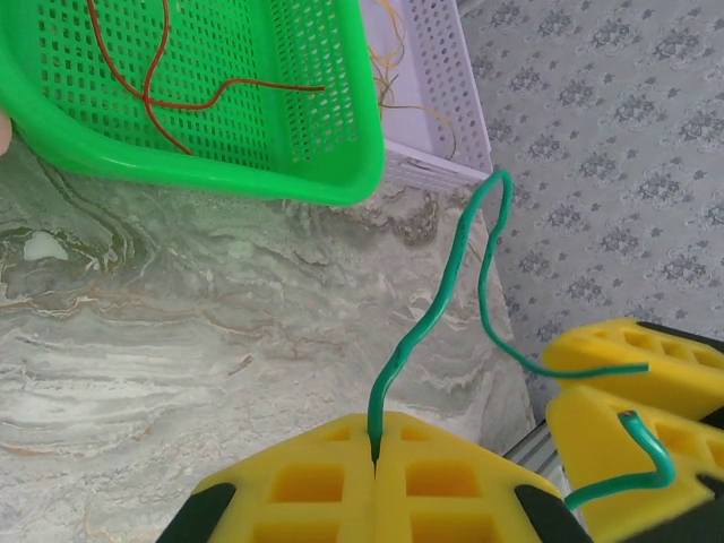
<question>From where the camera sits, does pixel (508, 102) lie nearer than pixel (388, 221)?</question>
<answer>No.</answer>
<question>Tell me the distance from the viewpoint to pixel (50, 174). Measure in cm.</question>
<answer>Approx. 27.1 centimeters.</answer>
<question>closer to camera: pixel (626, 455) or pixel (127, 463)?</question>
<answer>Pixel (626, 455).</answer>
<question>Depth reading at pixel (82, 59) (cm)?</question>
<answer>Approx. 29.4 centimeters.</answer>
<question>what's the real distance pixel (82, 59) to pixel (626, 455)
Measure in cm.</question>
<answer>Approx. 36.9 centimeters.</answer>
